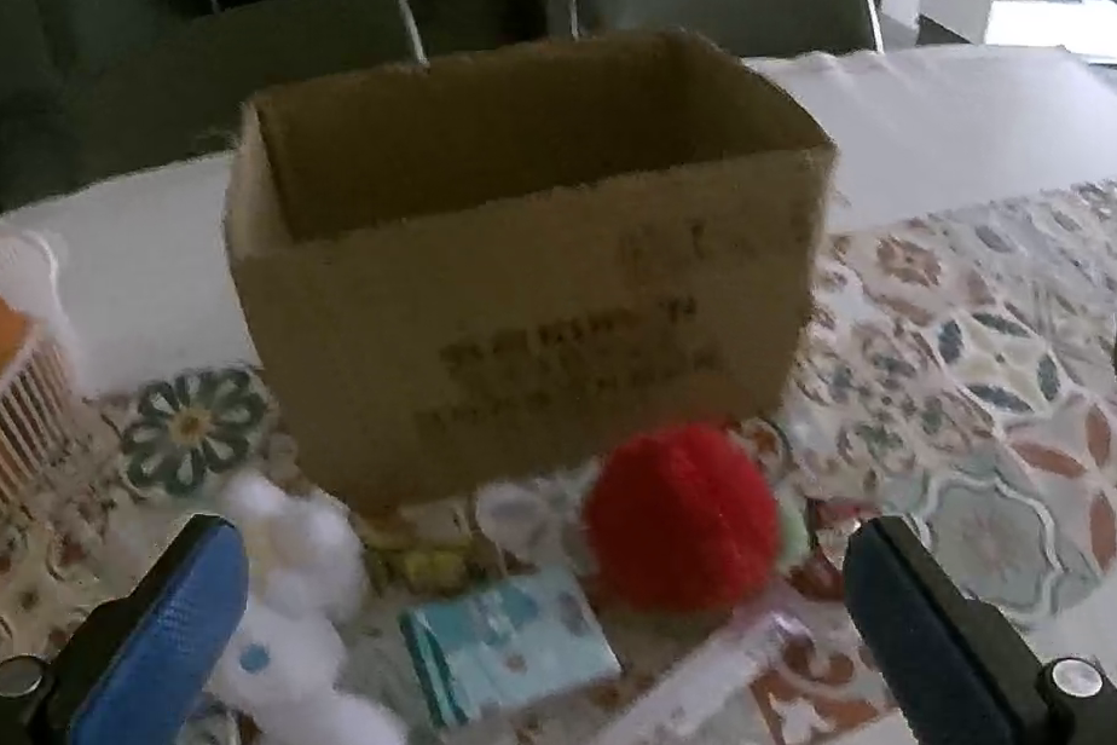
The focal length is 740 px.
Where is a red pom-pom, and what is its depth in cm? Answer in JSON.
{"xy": [684, 515], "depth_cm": 24.7}
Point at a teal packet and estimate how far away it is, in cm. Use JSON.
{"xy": [513, 642], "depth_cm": 25.6}
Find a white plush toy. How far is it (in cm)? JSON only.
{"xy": [301, 630], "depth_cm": 24.6}
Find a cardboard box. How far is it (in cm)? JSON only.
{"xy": [543, 267], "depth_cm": 26.3}
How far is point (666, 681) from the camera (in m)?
0.24
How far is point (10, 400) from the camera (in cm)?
31.5
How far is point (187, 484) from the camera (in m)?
0.35
